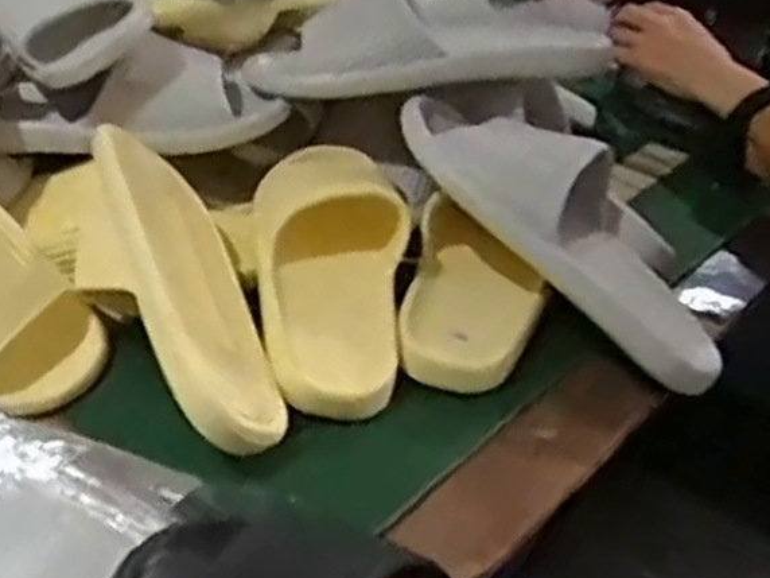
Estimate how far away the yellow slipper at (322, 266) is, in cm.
72.2
